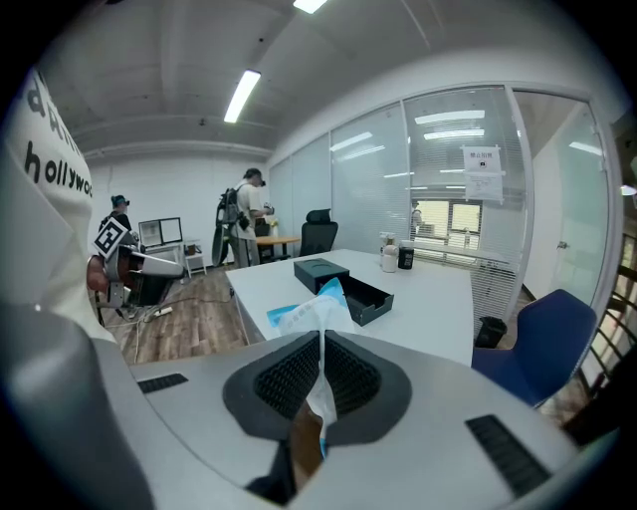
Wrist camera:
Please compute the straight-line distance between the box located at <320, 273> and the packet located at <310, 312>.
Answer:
Roughly 0.41 m.
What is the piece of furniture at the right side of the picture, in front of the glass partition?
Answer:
A chair
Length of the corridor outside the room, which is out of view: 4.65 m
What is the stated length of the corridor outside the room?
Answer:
4.65 m
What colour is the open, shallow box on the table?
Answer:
The open, shallow box is black.
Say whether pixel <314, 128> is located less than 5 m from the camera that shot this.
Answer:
Yes.
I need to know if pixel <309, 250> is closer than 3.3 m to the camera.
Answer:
Yes.
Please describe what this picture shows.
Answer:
The picture shows a gripper holding a white and blue packet near a white table in an office with glass partitions, while people stand or sit in the background.
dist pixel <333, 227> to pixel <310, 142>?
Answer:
Roughly 1.84 m.
